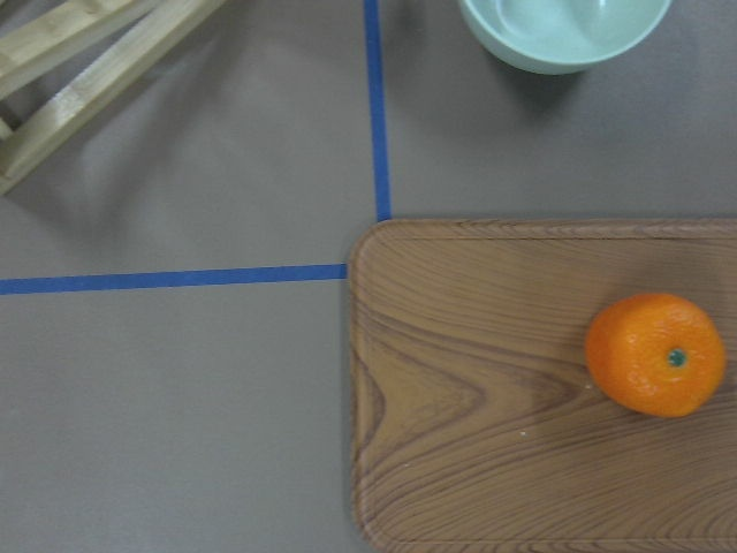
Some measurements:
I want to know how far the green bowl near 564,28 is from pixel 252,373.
307 millimeters
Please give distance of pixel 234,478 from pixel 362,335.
125 millimeters
